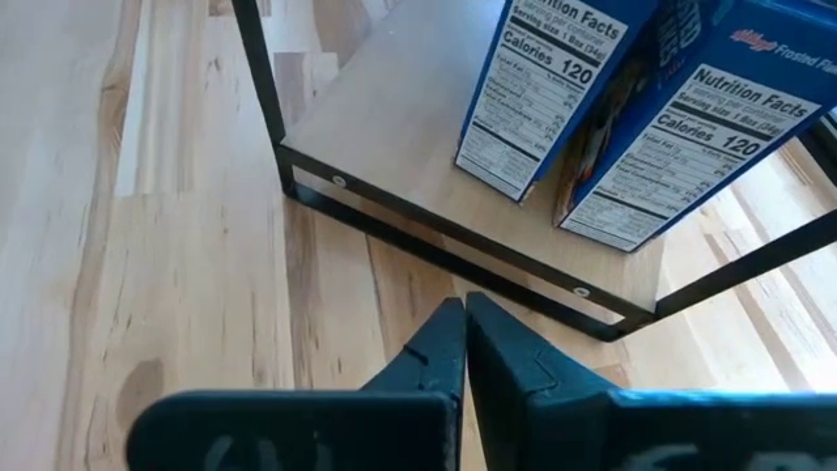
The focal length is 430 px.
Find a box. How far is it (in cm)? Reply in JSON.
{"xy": [563, 39], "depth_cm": 13.8}
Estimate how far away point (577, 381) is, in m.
0.06
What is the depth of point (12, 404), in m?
0.18
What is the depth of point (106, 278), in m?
0.21
